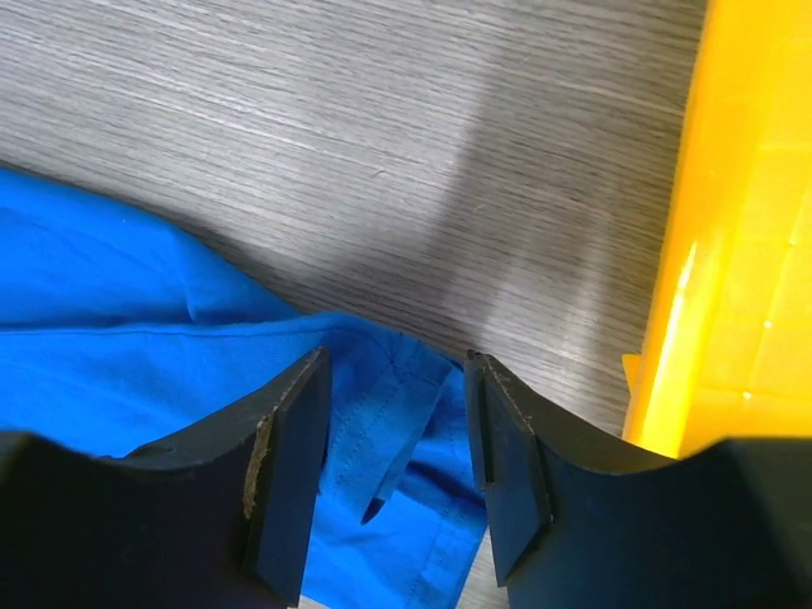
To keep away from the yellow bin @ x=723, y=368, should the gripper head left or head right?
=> left
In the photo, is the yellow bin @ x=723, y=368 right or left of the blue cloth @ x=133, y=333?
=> right
